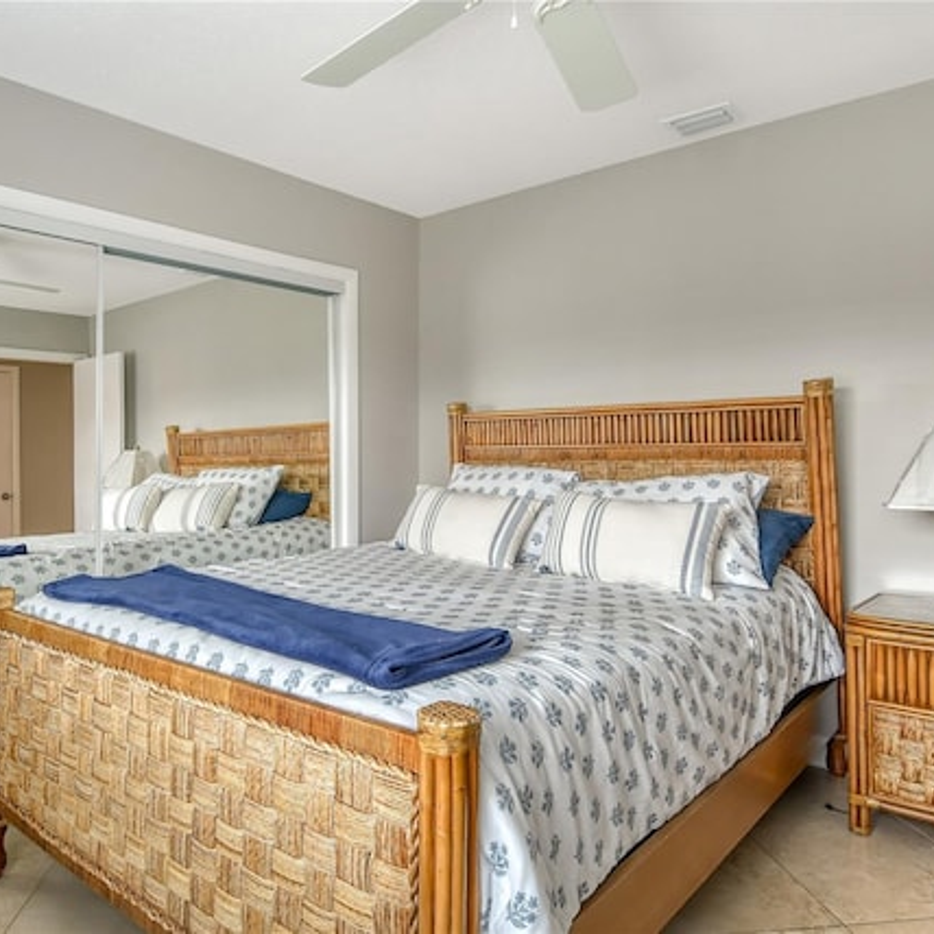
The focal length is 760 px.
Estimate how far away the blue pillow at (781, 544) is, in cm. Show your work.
Endpoints: (772, 508), (772, 586)
Actual size ≈ 27.4 cm
Size in pixels = 586 - 508 = 78 px
Depth = focal length · actual size / size in pixels = 760 · 27.4 / 78 = 267.0 cm
